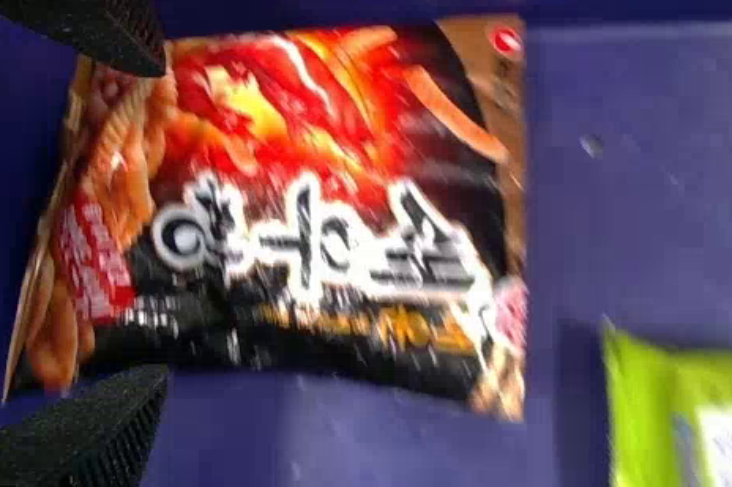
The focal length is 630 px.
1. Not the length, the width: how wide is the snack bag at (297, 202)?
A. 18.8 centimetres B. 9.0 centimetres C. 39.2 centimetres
A.
